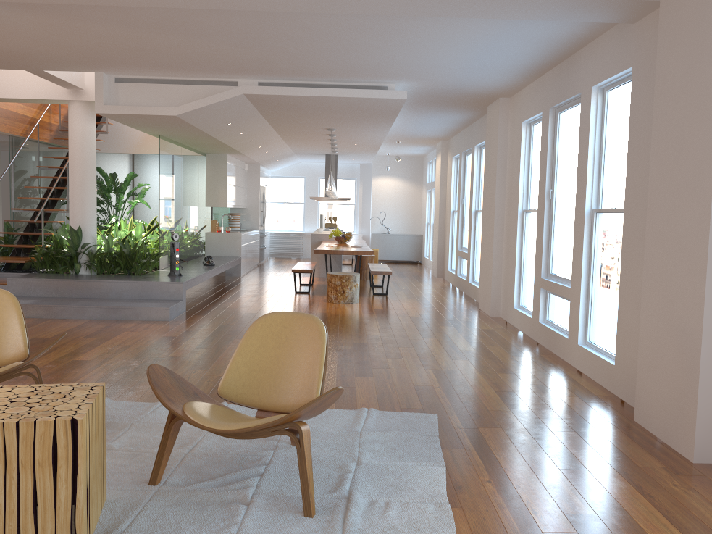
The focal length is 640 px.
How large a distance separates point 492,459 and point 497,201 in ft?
16.6

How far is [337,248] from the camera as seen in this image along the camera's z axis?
9.85 meters

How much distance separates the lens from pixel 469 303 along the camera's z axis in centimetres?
916

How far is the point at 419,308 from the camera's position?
8620 millimetres

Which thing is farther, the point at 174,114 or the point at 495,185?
the point at 495,185

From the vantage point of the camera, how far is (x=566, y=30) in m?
4.95

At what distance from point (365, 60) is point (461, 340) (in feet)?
9.53

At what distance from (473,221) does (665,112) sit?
6.28 metres

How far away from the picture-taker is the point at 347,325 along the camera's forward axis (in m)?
7.16

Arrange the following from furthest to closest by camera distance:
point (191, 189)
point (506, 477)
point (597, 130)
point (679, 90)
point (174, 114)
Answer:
point (191, 189)
point (174, 114)
point (597, 130)
point (679, 90)
point (506, 477)

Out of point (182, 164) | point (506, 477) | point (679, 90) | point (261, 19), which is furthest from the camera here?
point (182, 164)

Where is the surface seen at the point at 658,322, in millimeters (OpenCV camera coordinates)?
(1781, 324, 3777)

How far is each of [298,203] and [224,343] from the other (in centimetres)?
1134

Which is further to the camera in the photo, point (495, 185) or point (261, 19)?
point (495, 185)

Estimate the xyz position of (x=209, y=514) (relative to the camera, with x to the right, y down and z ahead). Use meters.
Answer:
(-0.60, 1.02, 2.66)

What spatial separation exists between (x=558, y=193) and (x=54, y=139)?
835cm

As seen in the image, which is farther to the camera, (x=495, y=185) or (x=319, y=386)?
(x=495, y=185)

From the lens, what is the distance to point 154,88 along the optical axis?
23.5 feet

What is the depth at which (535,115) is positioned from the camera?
6766mm

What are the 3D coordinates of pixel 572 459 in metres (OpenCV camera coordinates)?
(1.14, 1.01, 3.37)

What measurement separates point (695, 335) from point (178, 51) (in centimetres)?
490

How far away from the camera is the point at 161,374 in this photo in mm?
2985

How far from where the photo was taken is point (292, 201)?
676 inches
